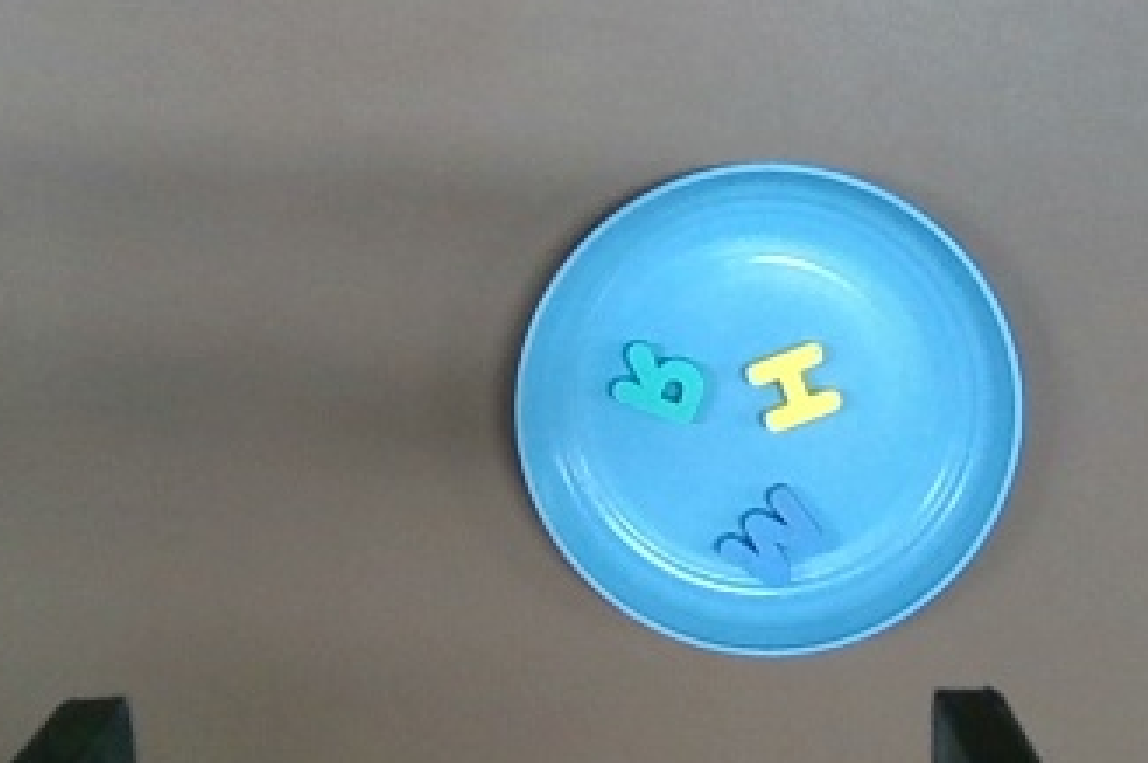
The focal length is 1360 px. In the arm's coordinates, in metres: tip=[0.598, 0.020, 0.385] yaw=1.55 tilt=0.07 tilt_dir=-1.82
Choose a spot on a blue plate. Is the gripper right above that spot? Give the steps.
Blue plate: pixel (771, 386)
Spot straight below the gripper: (659, 274)
Offset right in the picture ~ 0.045 m
Offset up in the picture ~ -0.046 m
Picture right, in the arm's axes = (cos(yaw), sin(yaw)) = (cos(1.55), sin(1.55)) = (0.021, 1.000)
Picture up, in the arm's axes = (-sin(yaw), cos(yaw)) = (-1.000, 0.021)
Move = offset right * picture right + offset up * picture up = 0.045 * (0.021, 1.000) + (-0.046) * (-1.000, 0.021) = (0.047, 0.044) m
New position = tip + move = (0.598, 0.020) + (0.047, 0.044) = (0.645, 0.064) m
Distance to move = sqrt(0.047**2 + 0.044**2) = 0.064 m
Lined up (within 0.02 m)? 0.064 >= 0.02, so no
